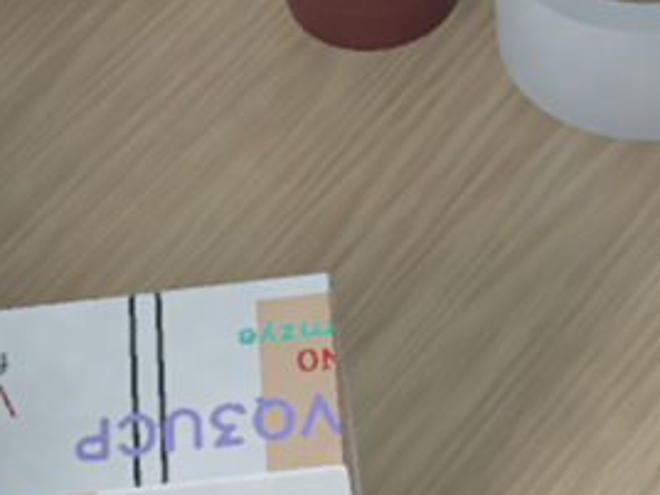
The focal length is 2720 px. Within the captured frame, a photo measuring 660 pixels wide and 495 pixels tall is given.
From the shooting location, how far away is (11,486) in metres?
0.681

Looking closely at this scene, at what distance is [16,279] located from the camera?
840 millimetres

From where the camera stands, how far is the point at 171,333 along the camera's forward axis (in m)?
0.707

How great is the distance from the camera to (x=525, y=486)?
773 millimetres

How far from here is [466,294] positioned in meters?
0.819

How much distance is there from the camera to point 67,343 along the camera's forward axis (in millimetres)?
708
